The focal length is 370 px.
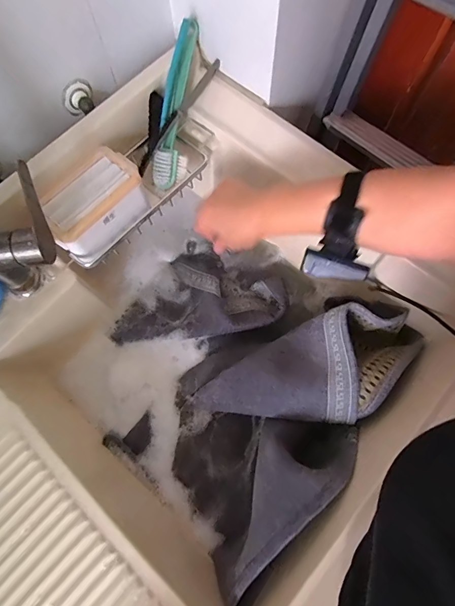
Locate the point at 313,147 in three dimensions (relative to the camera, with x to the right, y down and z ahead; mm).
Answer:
(112, -203, 477)

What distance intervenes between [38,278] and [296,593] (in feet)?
1.483

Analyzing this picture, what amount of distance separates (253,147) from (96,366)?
0.383 meters

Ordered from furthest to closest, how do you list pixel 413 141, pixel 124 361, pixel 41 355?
1. pixel 413 141
2. pixel 124 361
3. pixel 41 355

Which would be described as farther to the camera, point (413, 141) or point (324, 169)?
point (413, 141)

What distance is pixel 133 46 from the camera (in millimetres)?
848

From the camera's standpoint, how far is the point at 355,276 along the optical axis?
0.384 metres

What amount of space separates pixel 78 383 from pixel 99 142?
1.095ft

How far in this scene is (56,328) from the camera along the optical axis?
19.01 inches

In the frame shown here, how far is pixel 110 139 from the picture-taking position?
48.5 cm

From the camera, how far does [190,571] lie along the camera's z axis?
1.323ft

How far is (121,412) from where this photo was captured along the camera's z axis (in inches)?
20.45

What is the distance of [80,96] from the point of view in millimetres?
467

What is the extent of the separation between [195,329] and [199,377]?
0.071m

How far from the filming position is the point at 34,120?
459 mm

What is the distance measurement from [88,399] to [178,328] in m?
0.164

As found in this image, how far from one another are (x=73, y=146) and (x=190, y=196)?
0.234 meters

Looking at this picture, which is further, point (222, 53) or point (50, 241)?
point (222, 53)

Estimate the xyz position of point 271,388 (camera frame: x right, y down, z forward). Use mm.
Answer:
(56, 108, 463)

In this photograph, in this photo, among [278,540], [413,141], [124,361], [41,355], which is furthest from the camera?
[413,141]

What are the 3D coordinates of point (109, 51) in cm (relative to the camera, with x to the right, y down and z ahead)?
(-27.4, -58.7, 85.2)

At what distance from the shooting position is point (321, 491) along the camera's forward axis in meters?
0.394
